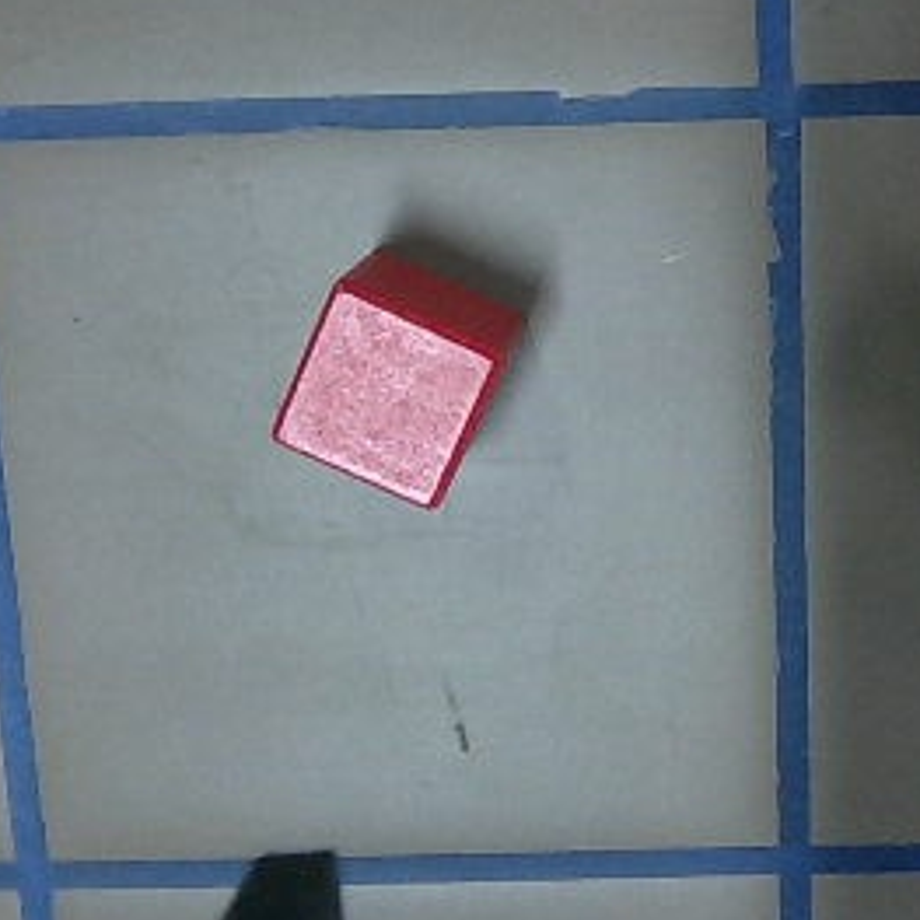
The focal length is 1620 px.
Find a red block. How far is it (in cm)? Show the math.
Position in the image: (397, 379)
Opposite edges: (355, 473), (441, 278)
Size in pixels = √((441 - 355)² + (473 - 278)²) = 213 px
True size ≈ 6.1 cm
Distance = focal length · true size / size in pixels = 1620 · 6.1 / 213 = 46.4 cm
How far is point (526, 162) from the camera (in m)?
0.47
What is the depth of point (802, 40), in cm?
46.0
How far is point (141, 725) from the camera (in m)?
0.50
